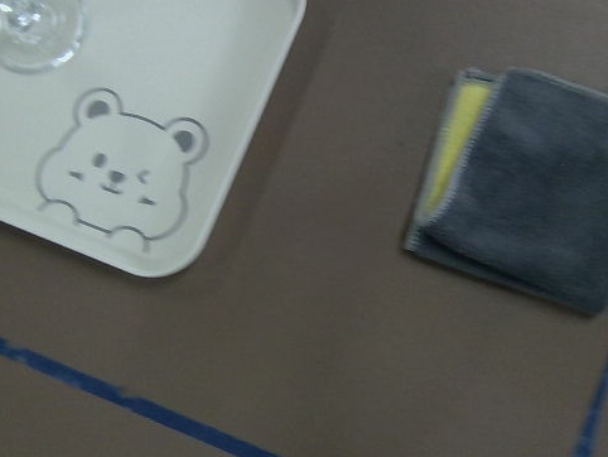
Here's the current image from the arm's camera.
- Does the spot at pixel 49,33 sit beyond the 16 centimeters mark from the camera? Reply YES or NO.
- YES
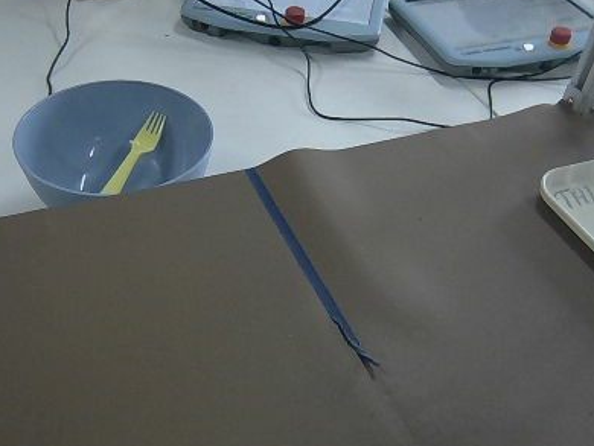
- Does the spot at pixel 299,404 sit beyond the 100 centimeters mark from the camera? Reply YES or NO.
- NO
